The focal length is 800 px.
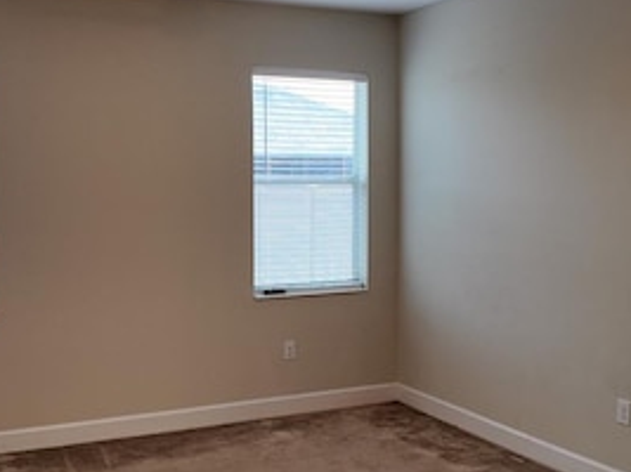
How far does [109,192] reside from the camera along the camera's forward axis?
14.5 feet

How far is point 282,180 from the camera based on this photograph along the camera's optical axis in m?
4.95

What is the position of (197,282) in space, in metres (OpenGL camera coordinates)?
(-0.70, -0.27, -4.68)

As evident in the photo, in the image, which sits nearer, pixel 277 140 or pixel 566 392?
pixel 566 392

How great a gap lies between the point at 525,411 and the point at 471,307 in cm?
67

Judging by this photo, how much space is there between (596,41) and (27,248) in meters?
3.05

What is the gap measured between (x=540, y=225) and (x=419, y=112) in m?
1.23

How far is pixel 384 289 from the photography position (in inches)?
208

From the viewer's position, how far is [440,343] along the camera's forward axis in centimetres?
494

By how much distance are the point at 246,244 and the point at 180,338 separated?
2.25 feet

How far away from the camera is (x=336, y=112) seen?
5.12 m

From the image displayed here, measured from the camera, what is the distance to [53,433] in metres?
4.33

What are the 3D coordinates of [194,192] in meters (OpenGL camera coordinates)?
(-0.71, 0.25, -4.63)

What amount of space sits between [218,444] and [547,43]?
273 cm

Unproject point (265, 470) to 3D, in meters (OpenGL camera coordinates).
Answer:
(-0.25, -1.18, -4.01)

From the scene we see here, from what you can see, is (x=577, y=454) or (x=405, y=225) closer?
(x=577, y=454)

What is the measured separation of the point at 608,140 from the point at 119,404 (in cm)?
293

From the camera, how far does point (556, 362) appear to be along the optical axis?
4103mm

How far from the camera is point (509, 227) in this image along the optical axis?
4389 millimetres

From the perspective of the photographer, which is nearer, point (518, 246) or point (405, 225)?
point (518, 246)

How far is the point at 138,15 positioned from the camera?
4.42 m
